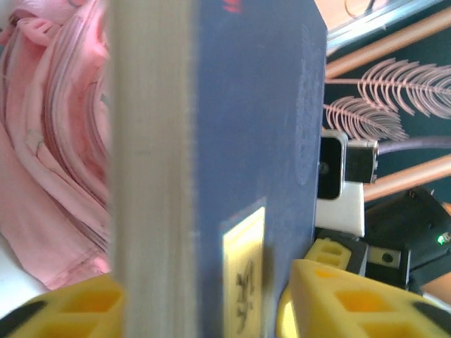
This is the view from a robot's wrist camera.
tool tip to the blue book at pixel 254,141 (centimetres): 4.7
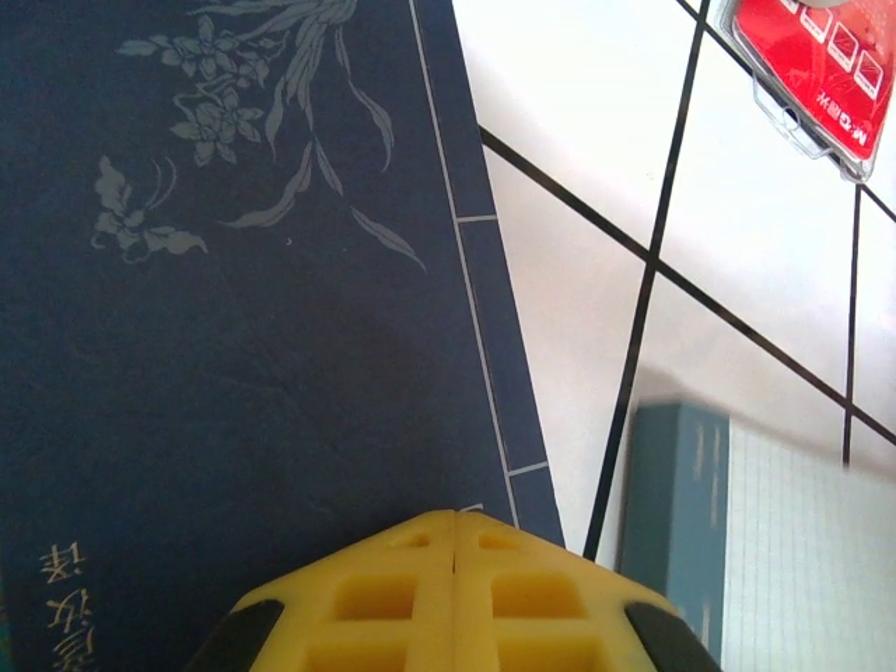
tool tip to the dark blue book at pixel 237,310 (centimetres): 5.2
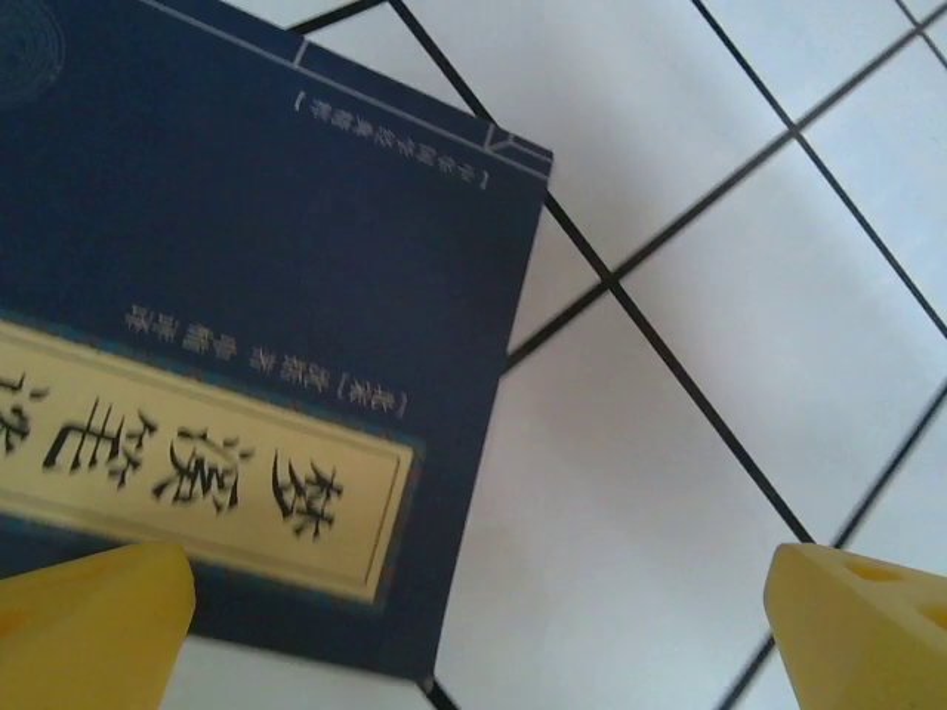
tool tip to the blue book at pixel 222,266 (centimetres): 8.0
